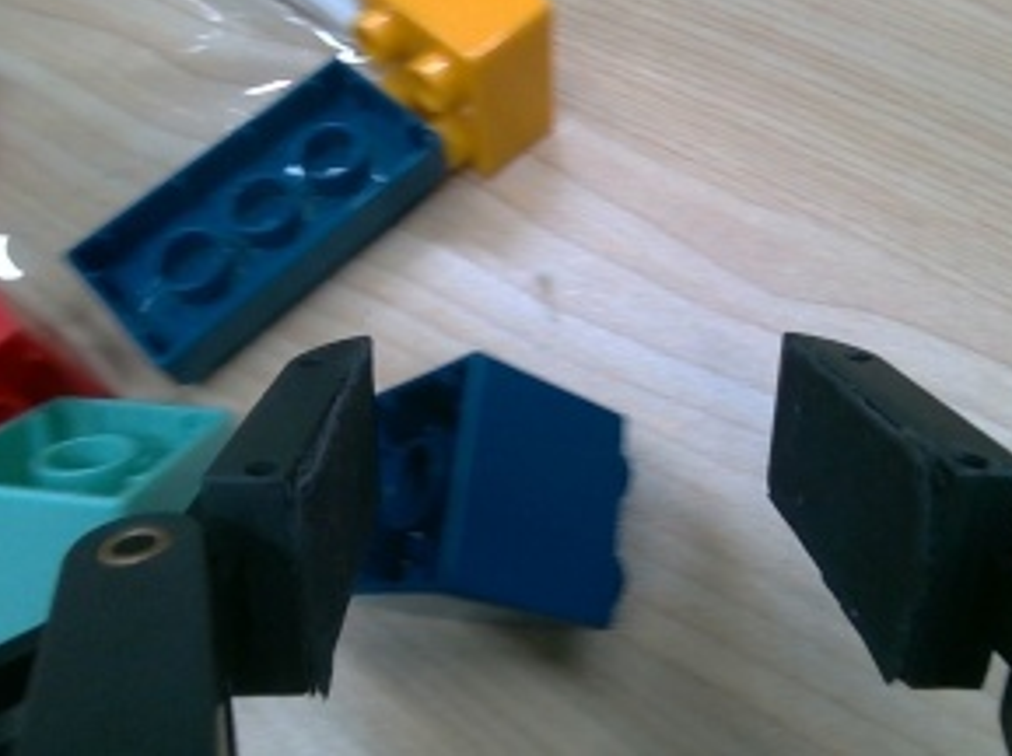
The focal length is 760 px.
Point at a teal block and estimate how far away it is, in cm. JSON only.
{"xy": [92, 463], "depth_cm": 11.6}
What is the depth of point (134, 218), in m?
0.137
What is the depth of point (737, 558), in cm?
11.8
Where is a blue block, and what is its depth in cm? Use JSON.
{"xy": [215, 253], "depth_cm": 13.7}
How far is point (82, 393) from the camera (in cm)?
12.5
